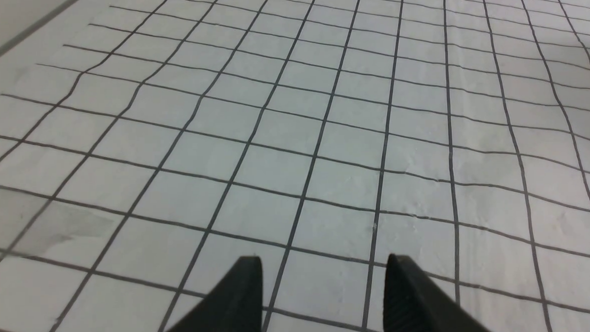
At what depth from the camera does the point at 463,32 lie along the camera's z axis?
478mm

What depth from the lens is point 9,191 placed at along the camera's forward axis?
281 mm

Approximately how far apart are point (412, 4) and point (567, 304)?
1.243 feet

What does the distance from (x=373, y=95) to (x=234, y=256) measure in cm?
19.5

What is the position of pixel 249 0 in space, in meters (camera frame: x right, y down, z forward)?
(-0.049, -0.179, 0.494)

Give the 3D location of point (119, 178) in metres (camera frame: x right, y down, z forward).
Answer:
(-0.112, 0.008, 0.294)

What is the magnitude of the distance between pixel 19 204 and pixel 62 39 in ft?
0.650

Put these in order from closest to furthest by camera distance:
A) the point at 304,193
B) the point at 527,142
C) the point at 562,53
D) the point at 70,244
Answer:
the point at 70,244 → the point at 304,193 → the point at 527,142 → the point at 562,53

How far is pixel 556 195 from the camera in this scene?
30.6 centimetres

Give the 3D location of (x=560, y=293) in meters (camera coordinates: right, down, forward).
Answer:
(0.149, 0.072, 0.251)

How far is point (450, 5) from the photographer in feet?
1.723

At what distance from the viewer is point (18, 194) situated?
0.918 feet

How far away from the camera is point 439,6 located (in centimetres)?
52.0

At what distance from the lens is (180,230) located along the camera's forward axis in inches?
10.49

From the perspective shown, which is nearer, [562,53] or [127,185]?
[127,185]

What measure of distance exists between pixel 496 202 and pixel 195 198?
0.197 metres

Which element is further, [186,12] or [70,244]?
[186,12]

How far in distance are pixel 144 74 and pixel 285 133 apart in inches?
5.33

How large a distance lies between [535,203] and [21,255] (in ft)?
1.031

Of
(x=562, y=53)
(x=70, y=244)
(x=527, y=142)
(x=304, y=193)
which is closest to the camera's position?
(x=70, y=244)

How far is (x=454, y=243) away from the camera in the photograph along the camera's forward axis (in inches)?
10.70

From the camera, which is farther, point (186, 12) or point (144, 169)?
point (186, 12)

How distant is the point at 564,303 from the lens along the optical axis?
0.246m
